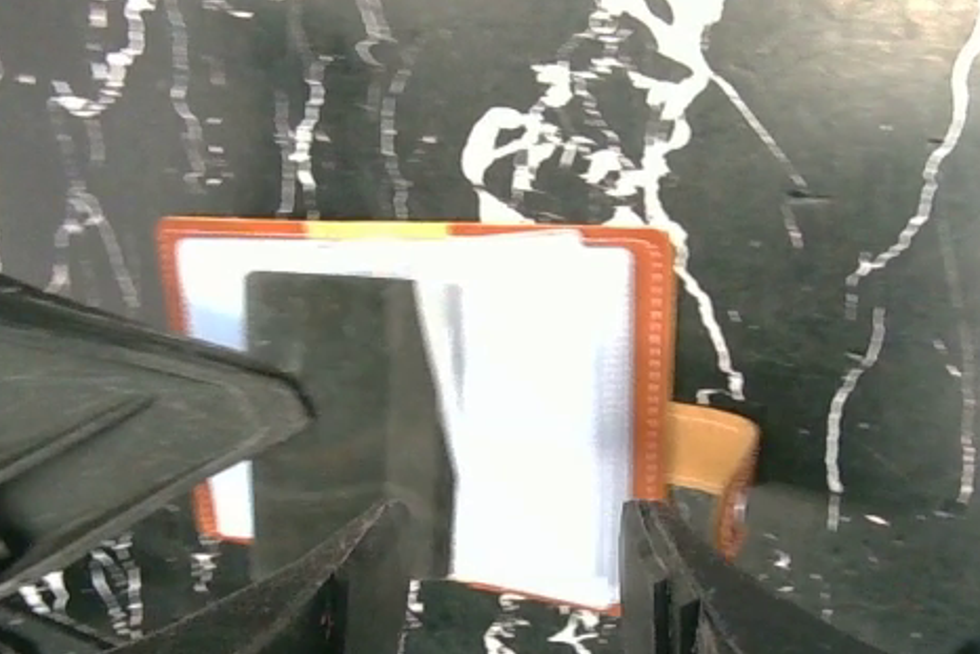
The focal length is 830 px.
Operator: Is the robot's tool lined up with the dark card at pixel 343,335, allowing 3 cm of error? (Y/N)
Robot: N.
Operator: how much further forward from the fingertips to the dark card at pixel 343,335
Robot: Roughly 6.9 cm.
